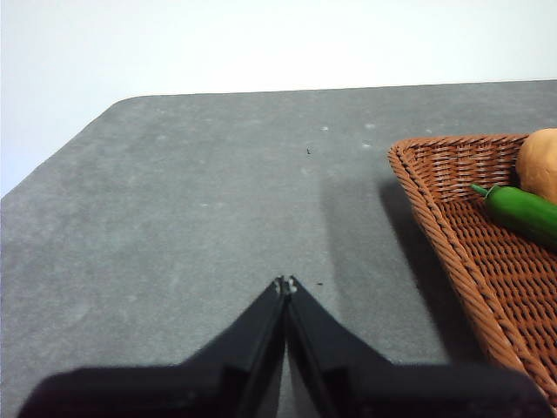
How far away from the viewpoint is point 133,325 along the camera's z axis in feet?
0.910

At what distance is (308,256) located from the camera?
0.333m

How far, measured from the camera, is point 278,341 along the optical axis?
4.20 inches

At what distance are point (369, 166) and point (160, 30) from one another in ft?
1.470

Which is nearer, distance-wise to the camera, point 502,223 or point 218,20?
point 502,223

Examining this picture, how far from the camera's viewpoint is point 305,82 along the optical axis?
0.725 meters

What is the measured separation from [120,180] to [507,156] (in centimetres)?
40.9

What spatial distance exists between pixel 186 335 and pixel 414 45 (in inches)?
25.10

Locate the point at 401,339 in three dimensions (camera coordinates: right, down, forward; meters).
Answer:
(0.076, 0.085, 0.260)

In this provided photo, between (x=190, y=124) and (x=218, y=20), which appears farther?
(x=218, y=20)

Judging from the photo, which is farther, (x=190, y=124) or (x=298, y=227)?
(x=190, y=124)

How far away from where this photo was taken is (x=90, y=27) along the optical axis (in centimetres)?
66.4

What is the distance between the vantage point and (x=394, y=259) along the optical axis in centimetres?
32.7

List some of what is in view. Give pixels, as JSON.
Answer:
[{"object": "wicker basket", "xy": [444, 219]}]

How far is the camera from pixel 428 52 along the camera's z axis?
70.2cm

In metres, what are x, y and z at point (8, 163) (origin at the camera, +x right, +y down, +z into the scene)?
(-0.542, -0.091, 0.777)

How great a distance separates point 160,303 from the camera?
29.4 cm

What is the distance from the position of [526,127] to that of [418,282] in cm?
37.7
